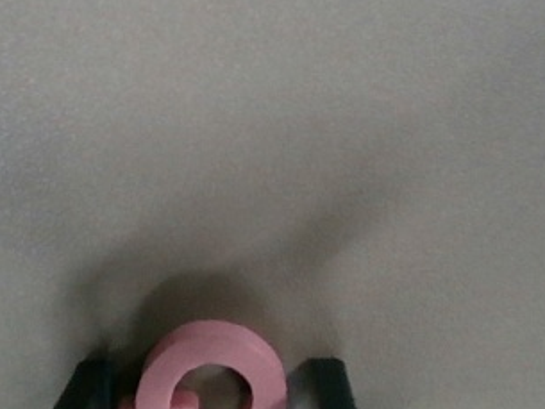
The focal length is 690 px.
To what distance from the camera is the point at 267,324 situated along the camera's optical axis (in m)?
0.155

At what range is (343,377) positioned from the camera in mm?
148

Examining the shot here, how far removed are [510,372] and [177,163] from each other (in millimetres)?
89

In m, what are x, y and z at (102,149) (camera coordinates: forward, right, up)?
(0.143, -0.035, 0.012)

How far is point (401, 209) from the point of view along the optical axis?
14.9 centimetres

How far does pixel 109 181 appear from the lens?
0.475 ft

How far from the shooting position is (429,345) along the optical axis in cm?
15.8

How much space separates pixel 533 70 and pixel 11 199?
0.367ft

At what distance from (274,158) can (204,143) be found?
0.58 inches

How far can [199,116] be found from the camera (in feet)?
0.464

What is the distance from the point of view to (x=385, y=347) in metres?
0.158

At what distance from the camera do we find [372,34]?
0.452ft

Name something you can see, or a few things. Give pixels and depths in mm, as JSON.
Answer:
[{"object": "pink letter", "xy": [208, 392], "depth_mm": 158}]

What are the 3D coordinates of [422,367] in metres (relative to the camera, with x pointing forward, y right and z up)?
(0.160, 0.034, -0.036)

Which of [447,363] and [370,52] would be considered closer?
[370,52]

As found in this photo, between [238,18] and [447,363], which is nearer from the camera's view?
[238,18]

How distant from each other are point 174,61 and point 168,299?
0.170 feet
